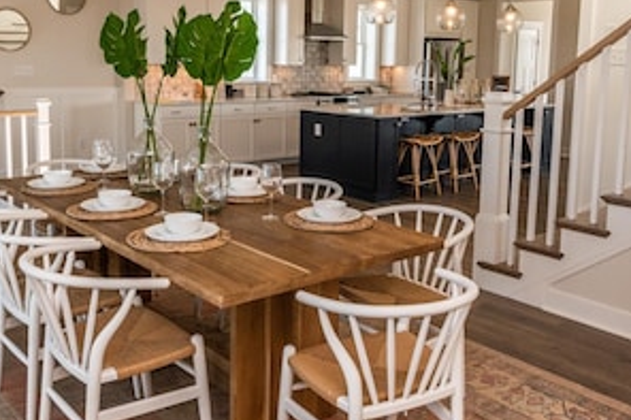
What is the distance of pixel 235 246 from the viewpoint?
2392 mm

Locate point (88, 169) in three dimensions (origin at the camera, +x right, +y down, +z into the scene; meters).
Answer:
(-1.26, -0.23, 3.70)

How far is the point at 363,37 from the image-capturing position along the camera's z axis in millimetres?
9560

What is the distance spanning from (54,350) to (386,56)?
26.8 feet

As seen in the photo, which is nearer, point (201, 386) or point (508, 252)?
point (201, 386)

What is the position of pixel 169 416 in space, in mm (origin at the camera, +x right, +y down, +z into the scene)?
(-568, 790, 2689)

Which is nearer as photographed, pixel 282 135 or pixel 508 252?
pixel 508 252

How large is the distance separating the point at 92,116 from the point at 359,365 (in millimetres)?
5708

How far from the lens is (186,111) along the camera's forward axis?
24.4ft

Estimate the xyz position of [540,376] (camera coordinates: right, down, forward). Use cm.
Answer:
(100, 73, 310)

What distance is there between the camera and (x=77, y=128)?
6931 mm

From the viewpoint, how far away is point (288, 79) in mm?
8948

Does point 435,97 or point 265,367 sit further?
point 435,97

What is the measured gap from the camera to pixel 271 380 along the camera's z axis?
2.48 meters

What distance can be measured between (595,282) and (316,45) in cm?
623

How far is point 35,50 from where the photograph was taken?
651 centimetres

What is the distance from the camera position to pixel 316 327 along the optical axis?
8.16 feet

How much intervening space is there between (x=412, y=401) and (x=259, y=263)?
63cm

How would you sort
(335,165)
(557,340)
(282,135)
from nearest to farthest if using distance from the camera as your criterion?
(557,340) → (335,165) → (282,135)

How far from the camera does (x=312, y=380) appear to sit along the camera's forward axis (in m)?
2.10

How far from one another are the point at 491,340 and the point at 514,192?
3.07 ft

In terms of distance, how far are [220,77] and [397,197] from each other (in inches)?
158

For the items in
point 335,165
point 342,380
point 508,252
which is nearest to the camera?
point 342,380
